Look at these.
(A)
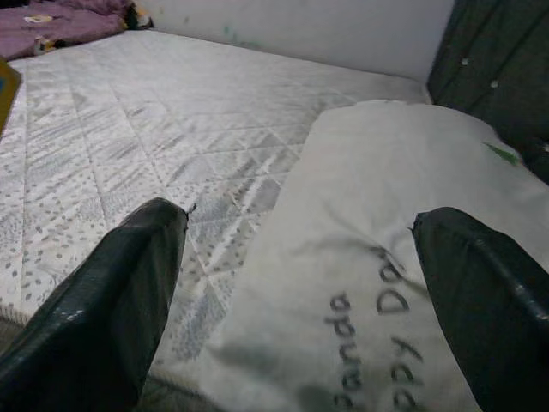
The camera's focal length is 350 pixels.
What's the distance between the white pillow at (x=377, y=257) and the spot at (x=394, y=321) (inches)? Around 2.0in, point to point.
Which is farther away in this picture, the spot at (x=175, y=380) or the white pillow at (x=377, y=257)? It's the spot at (x=175, y=380).
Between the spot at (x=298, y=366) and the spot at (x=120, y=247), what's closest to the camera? Pretty sure it's the spot at (x=120, y=247).
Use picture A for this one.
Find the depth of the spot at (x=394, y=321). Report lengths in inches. Estimated at 10.1in.
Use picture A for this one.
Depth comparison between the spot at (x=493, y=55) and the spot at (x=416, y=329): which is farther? The spot at (x=493, y=55) sits farther back.
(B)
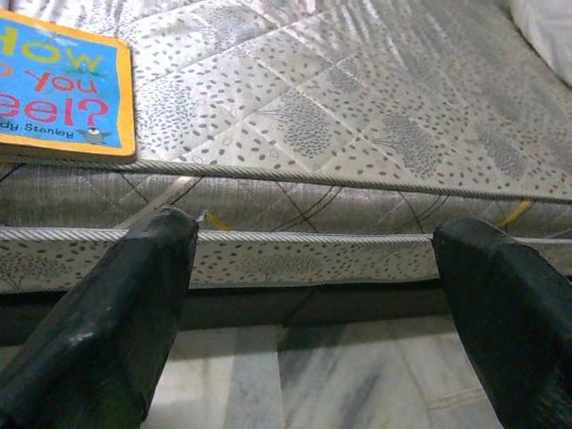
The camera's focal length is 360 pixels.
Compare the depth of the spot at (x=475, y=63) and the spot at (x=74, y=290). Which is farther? The spot at (x=475, y=63) lies farther out.
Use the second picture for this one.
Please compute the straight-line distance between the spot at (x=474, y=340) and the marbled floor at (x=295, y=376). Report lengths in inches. Just about 26.1in.
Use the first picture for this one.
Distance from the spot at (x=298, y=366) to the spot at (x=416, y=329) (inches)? 3.6in
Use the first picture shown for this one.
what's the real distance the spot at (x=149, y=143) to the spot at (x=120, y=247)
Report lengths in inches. My estimate is 26.5in.
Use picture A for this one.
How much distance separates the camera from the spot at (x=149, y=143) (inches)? Close to 27.3in.
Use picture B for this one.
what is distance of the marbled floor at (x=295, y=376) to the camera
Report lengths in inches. That's 26.8in.
